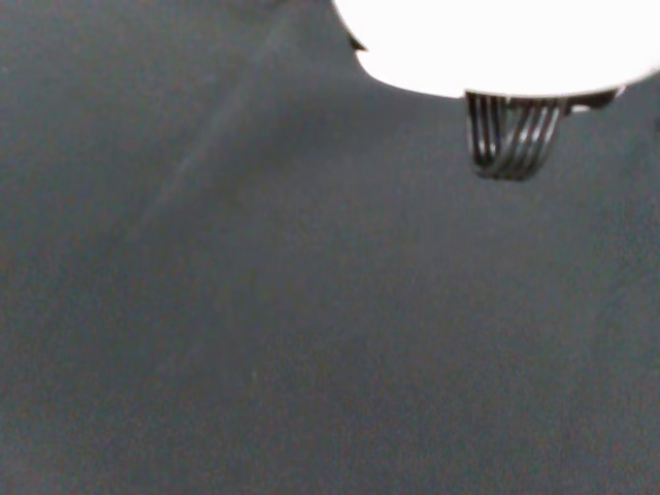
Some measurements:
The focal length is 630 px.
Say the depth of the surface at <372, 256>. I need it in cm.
32.7 cm
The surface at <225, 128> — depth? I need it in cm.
36.9 cm
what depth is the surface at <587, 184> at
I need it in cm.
33.7 cm
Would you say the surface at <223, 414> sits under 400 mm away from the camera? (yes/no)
yes
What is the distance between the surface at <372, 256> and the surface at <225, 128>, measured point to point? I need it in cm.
11.9 cm
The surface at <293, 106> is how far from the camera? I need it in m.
0.372 m
